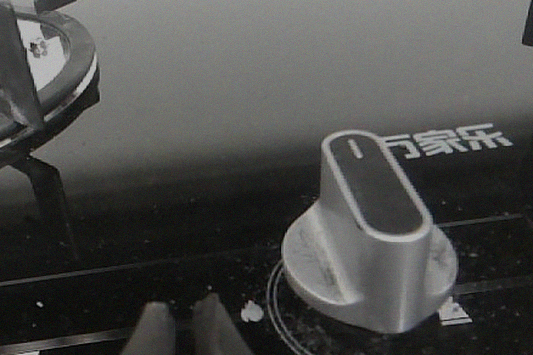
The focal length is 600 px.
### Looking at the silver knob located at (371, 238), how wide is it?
3.7 cm

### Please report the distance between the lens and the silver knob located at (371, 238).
12.6 cm

